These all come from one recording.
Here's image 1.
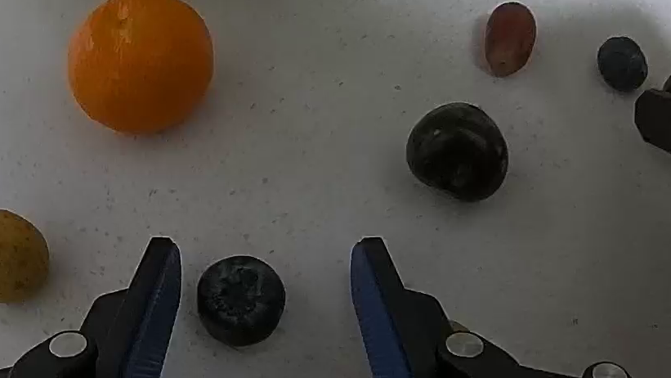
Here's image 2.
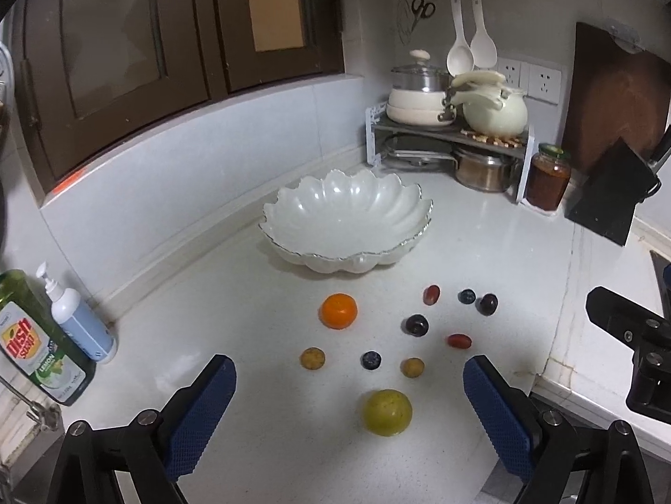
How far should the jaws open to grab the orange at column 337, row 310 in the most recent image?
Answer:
49 millimetres.
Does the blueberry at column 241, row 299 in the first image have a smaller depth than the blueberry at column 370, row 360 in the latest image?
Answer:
Yep.
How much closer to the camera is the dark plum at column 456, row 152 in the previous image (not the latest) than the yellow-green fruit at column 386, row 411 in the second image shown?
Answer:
117 millimetres.
